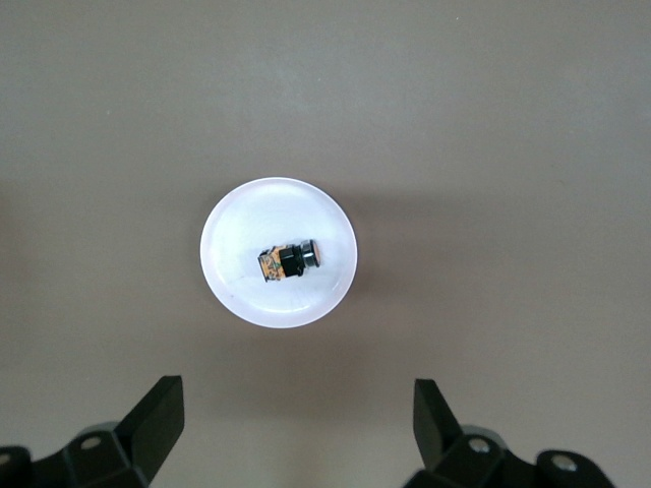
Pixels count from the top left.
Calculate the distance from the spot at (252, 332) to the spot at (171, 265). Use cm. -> Around 13.2 cm, point to point.
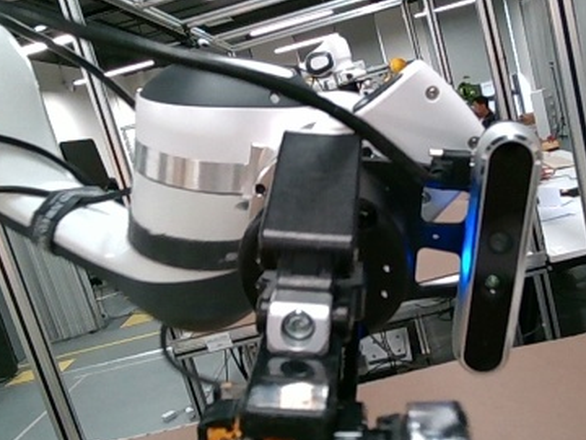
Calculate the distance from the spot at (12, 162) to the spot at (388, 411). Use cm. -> Around 89.7 cm, point to point.
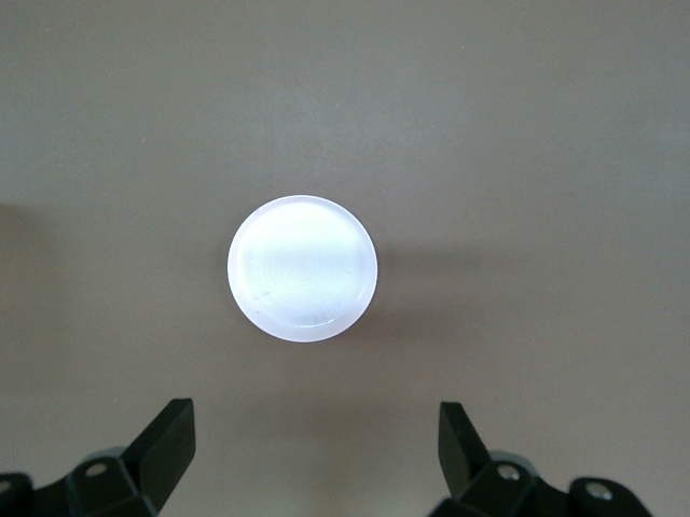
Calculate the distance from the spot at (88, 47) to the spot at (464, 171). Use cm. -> Around 46.8 cm, point to point.
